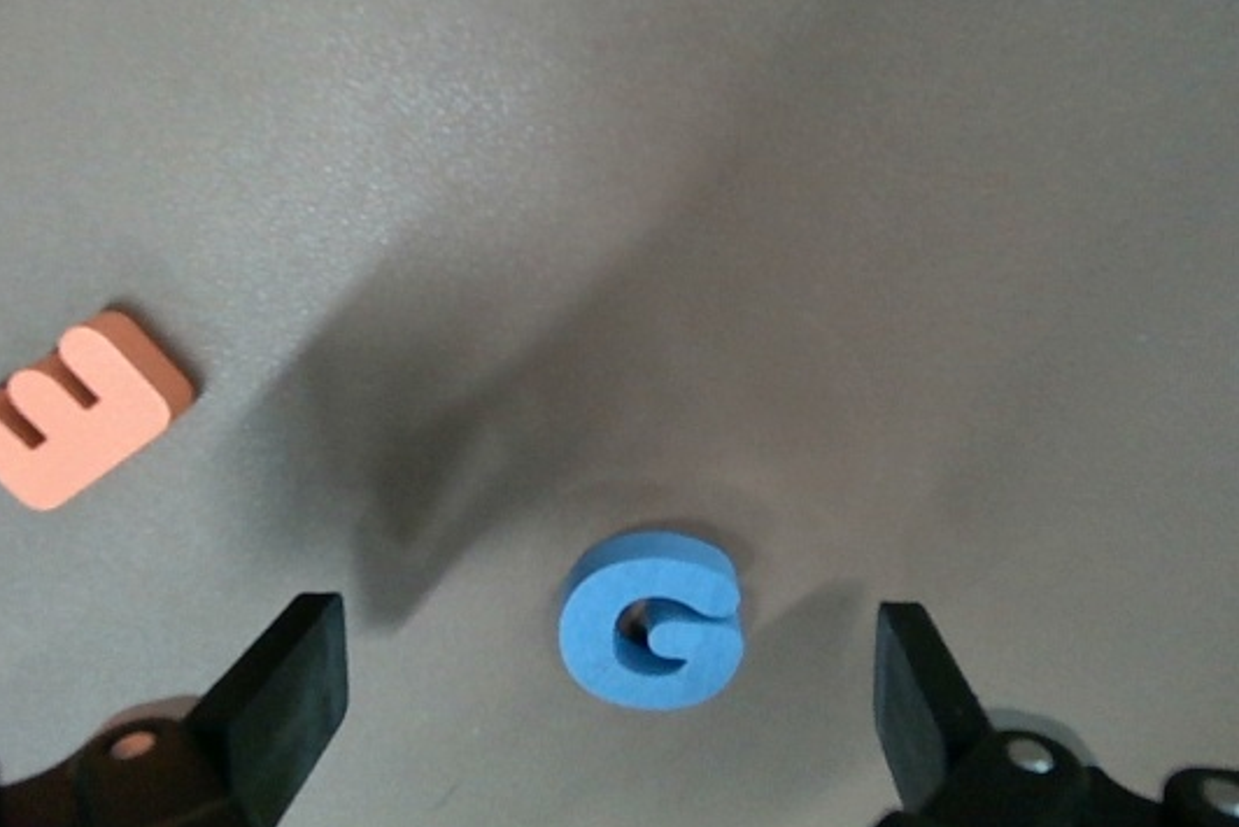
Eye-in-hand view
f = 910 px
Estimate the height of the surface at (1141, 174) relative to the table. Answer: approx. 0 millimetres
